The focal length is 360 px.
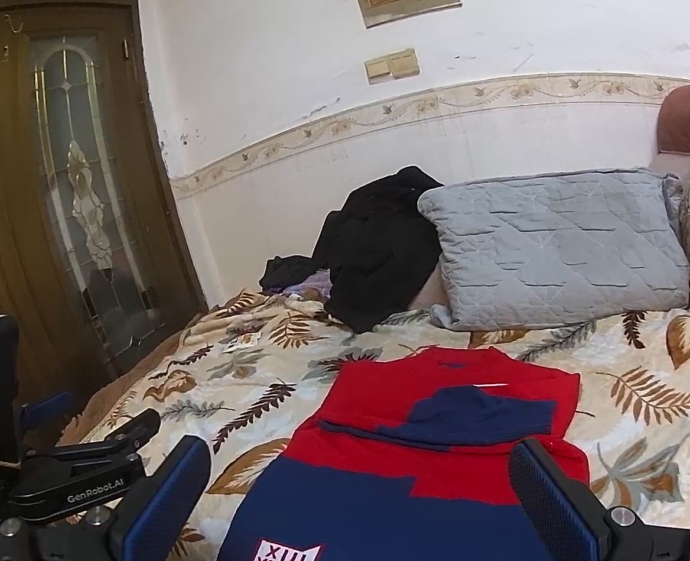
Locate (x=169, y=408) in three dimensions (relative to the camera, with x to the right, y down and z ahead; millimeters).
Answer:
(-365, 250, 650)

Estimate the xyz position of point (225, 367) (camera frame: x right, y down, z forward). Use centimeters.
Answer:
(-27.9, 19.6, 79.6)

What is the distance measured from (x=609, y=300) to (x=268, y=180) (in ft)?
3.927

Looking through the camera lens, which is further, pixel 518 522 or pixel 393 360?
pixel 393 360

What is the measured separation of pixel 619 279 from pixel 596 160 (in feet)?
1.647

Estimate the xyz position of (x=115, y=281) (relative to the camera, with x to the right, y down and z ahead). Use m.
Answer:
(-0.890, -0.025, 1.210)

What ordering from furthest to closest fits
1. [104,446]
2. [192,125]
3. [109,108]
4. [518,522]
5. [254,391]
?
[192,125], [109,108], [254,391], [518,522], [104,446]

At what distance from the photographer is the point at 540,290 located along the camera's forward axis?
0.622 meters

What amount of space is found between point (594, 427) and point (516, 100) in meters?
0.926

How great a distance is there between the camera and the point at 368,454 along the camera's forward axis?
43.7cm

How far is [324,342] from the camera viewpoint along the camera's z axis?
2.721 feet

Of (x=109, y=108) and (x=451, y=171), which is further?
(x=109, y=108)

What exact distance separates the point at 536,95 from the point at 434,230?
552 mm

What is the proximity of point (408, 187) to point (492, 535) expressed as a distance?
2.977 feet

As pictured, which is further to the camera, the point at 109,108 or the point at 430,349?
the point at 109,108

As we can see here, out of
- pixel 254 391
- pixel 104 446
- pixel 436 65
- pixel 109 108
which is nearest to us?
pixel 104 446

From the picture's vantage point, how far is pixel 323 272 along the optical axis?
116.9 centimetres

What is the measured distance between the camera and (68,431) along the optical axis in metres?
0.608

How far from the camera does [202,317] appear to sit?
1.064 m

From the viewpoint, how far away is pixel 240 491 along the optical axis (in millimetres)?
409

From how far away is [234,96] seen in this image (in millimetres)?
1284

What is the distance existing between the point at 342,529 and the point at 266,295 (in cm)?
90.2

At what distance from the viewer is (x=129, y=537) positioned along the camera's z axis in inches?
2.19
